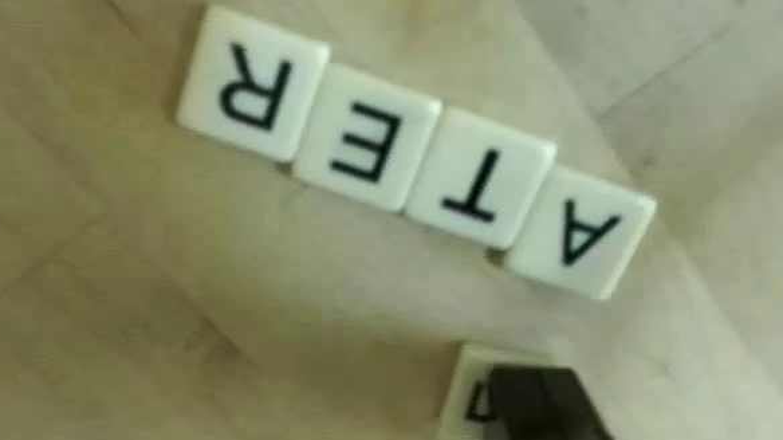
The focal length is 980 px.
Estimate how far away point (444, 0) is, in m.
0.14
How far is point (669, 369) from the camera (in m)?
0.17
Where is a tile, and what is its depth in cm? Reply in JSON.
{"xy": [256, 65], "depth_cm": 14.4}
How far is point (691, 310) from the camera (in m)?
0.17
